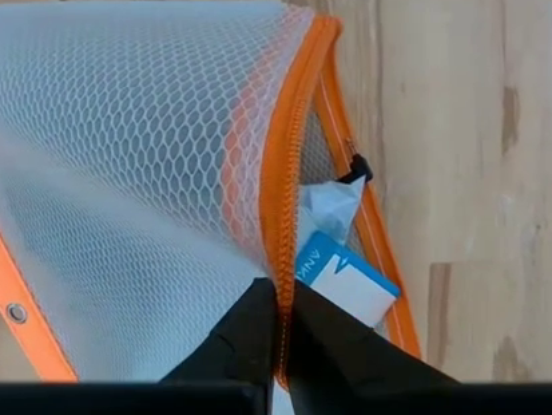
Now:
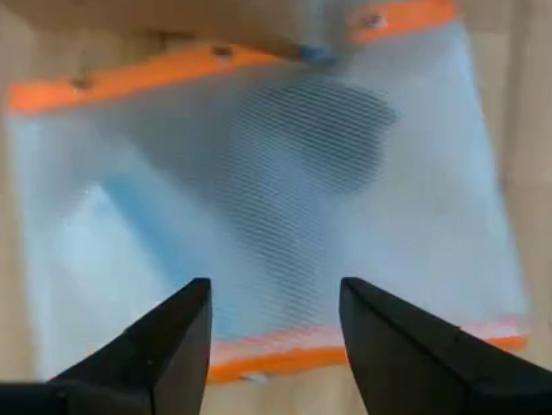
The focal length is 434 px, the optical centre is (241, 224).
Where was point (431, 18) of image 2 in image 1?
out of view
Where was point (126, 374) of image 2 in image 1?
on the gripper
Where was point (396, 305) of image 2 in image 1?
on the gripper
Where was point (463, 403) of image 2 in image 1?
on the gripper
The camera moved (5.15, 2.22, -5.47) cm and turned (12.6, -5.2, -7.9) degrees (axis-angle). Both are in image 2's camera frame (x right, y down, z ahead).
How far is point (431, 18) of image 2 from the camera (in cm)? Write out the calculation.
Same point in image 1: out of view, so can't triangulate
Depth ~ 31.9 cm
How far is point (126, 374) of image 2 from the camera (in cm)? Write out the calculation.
Same point in image 1: it moves with the camera, so can't triangulate
Depth ~ 6.0 cm
